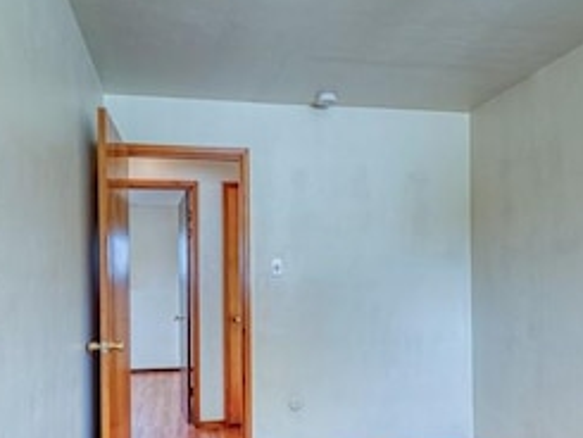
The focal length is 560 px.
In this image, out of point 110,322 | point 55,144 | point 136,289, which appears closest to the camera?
point 55,144

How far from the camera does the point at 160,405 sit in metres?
5.07

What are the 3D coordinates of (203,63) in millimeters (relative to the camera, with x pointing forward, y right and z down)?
(2930, -452, -760)

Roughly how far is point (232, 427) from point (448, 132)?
2.74 meters

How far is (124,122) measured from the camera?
133 inches

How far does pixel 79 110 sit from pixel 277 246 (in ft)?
4.70

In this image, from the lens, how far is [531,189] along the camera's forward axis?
3.21 m

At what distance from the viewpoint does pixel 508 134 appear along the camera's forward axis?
11.3ft

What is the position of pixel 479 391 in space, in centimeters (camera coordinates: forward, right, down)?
(360, 122, 115)

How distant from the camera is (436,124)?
150 inches

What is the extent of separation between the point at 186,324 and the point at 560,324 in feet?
10.3

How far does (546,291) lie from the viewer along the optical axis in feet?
9.99

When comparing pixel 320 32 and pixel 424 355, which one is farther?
pixel 424 355

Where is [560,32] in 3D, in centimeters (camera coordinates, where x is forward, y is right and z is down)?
(275, 123, -83)

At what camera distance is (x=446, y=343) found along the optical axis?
12.0ft

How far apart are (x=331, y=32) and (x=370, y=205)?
1303 millimetres

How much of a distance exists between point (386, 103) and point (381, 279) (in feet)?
3.63

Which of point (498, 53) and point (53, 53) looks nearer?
point (53, 53)

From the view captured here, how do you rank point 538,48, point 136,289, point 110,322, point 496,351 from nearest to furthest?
1. point 110,322
2. point 538,48
3. point 496,351
4. point 136,289

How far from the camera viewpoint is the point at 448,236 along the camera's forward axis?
12.3 ft

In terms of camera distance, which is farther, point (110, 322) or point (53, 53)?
point (110, 322)

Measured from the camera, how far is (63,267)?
2074mm

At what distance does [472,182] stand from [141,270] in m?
4.43
